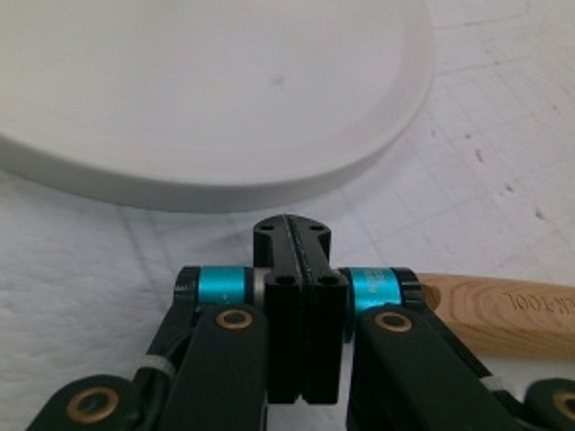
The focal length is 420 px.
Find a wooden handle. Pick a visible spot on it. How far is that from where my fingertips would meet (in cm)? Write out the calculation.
Where the fingertips would meet: at (283, 262), depth ≈ 11.4 cm
Wooden handle: at (521, 318), depth ≈ 10.2 cm
Ahead = object depth − fingertip depth = 10.2 − 11.4 = -1.2 cm
Right of the fingertips ≈ 5.7 cm
Down from the fingertips ≈ 1.3 cm
Total distance = √(ahead² + right² + down²) = √((-1.2)² + 5.7² + 1.3²) = 6.0 cm
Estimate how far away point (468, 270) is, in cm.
13.7
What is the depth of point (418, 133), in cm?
16.0
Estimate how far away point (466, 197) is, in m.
0.152
